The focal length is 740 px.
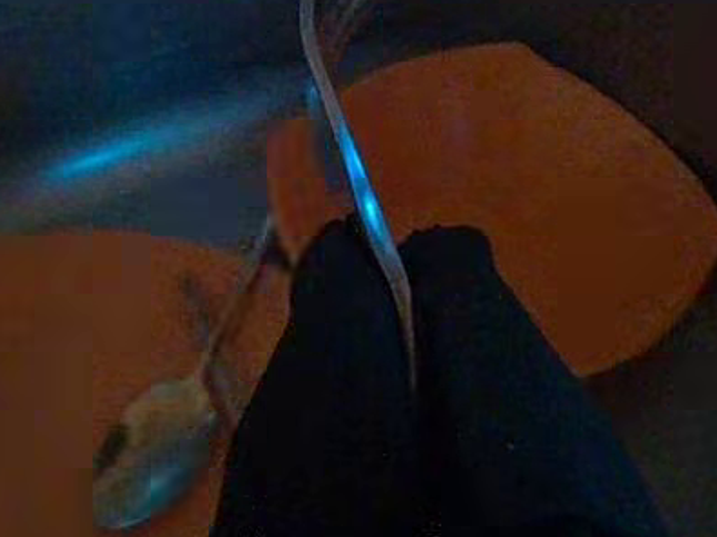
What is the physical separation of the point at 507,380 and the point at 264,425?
0.87 inches

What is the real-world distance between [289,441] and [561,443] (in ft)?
0.074

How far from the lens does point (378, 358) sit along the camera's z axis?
7.0 centimetres

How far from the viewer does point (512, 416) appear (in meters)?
0.064

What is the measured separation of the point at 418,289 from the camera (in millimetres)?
82

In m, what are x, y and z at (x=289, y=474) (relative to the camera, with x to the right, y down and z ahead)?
(-0.006, 0.017, 0.062)

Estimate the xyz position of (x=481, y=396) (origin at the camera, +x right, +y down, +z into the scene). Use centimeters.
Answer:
(1.1, 1.1, 6.6)

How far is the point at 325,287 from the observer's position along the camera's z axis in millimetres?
80

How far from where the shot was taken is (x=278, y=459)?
0.208ft

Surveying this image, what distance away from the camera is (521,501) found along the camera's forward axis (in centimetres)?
5.9

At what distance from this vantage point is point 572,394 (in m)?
0.068

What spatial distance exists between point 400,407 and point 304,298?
0.019 metres

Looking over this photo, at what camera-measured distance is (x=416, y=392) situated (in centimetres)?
7.4

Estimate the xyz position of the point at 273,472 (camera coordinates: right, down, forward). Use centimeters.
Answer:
(-0.7, 1.7, 6.3)

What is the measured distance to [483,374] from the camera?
0.068m
